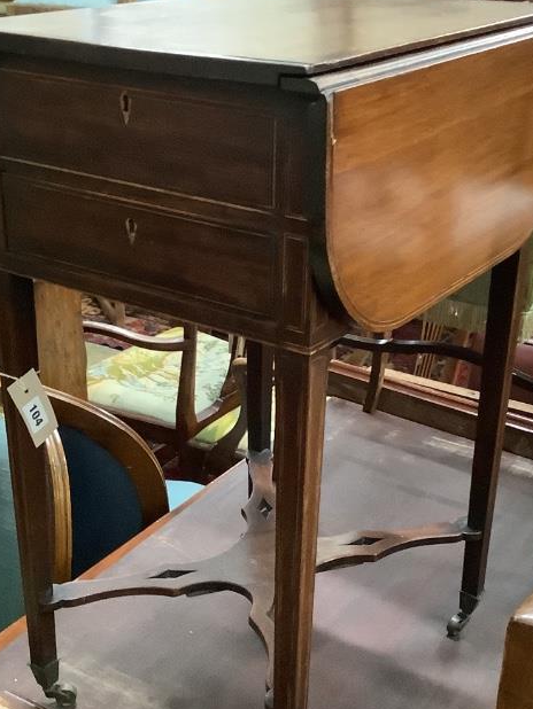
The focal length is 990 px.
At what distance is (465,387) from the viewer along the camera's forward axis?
2474mm

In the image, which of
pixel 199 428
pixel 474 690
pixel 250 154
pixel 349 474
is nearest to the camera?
pixel 250 154

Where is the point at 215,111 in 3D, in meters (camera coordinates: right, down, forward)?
(-0.04, -0.18, 0.75)

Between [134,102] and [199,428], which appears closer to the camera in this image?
[134,102]

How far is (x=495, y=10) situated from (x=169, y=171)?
40 cm

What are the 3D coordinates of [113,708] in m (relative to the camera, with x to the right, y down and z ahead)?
(-0.18, 0.42, 1.15)

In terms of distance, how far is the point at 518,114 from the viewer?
3.12 ft

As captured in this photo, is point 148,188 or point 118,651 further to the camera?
point 118,651

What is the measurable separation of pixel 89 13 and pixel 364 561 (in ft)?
2.17

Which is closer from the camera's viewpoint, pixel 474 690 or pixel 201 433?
pixel 474 690

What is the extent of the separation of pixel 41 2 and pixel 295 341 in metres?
4.07

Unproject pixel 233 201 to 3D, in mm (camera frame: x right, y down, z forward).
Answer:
(-25, -118, 767)

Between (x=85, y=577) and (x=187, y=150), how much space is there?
30.7 inches

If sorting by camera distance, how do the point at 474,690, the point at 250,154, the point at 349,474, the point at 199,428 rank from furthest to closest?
the point at 199,428, the point at 349,474, the point at 474,690, the point at 250,154

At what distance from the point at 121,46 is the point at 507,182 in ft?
1.33

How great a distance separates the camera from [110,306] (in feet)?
9.08

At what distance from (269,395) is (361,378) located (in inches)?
15.2

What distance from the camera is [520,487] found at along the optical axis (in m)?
1.64

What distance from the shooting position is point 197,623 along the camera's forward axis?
1317 mm

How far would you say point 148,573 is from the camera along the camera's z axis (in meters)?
1.14

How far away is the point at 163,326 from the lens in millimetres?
3569

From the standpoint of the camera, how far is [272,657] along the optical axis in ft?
3.45

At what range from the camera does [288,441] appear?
82 centimetres
